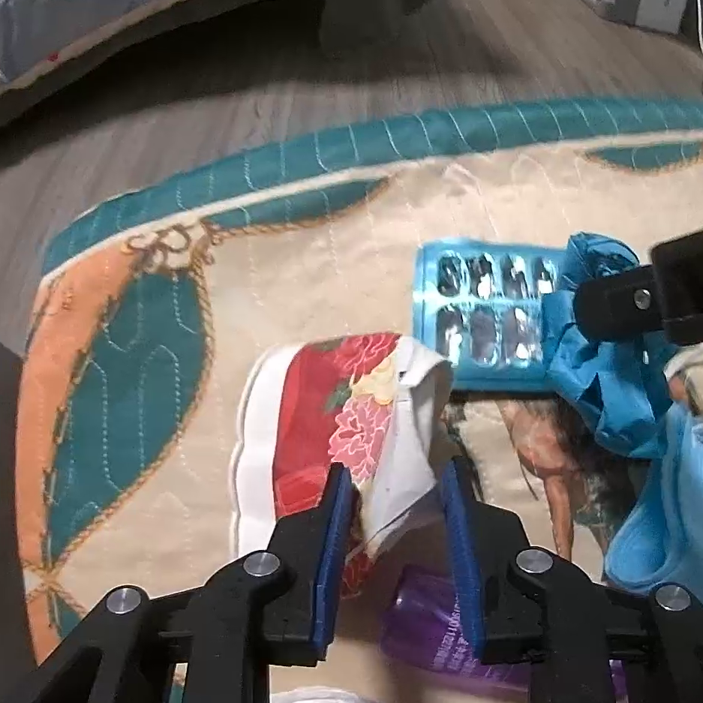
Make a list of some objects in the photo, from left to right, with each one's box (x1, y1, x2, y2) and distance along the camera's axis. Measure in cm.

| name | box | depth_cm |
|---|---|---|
| red floral cloth | [272, 333, 399, 591] | 14.2 |
| purple bottle | [380, 566, 529, 695] | 11.4 |
| blue blister pack | [413, 239, 563, 393] | 17.9 |

